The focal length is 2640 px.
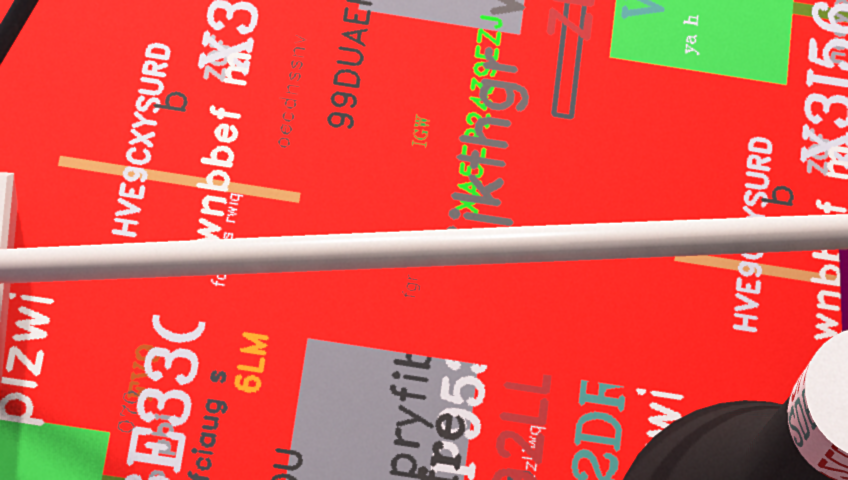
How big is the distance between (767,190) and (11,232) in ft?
0.845

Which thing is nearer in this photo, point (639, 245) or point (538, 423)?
point (639, 245)

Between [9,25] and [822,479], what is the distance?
315mm

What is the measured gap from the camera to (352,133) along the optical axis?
90.1 cm

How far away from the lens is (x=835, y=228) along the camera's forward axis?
659 millimetres

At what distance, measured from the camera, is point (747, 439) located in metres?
0.622

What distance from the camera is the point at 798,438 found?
1.858 ft

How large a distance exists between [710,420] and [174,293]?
26.8 cm

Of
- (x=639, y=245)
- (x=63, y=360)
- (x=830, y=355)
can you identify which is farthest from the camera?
(x=63, y=360)

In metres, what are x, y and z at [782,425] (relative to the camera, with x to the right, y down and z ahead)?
(0.079, 0.041, 0.579)

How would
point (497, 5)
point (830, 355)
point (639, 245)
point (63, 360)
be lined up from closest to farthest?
point (830, 355), point (639, 245), point (63, 360), point (497, 5)

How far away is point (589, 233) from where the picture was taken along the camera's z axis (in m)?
0.637

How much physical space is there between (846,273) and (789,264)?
0.021m

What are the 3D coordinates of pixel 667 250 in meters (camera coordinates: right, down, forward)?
(0.059, 0.003, 0.641)

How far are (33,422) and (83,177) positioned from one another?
0.288 ft

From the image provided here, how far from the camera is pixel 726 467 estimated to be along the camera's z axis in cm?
62.2

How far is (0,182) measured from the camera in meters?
0.851

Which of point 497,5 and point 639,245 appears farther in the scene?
point 497,5

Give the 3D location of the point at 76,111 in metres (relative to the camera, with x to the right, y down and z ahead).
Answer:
(-0.118, -0.044, 0.895)

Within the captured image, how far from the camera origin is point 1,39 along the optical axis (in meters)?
0.781

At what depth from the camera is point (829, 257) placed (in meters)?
0.900

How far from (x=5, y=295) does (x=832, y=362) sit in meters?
0.365
